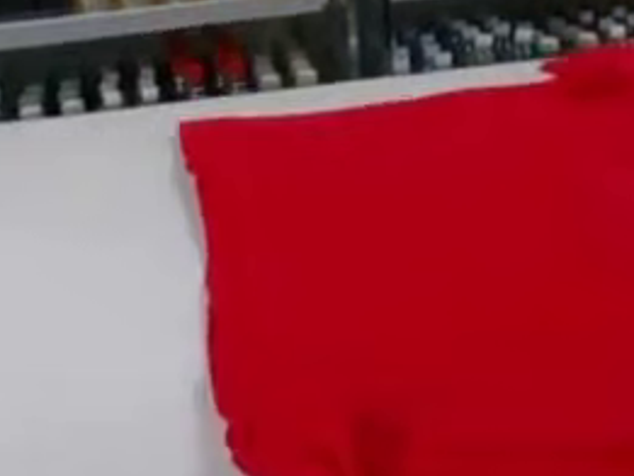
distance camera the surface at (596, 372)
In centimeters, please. Depth: 31.5 cm.
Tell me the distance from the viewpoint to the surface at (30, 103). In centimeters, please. It's 147.2 cm away.
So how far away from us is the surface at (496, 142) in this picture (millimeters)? Somewhere near 525 mm.
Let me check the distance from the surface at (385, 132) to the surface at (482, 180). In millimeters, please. About 101 mm, straight-line.
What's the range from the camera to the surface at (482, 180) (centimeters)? 47.5 cm.
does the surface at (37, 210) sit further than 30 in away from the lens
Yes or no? no
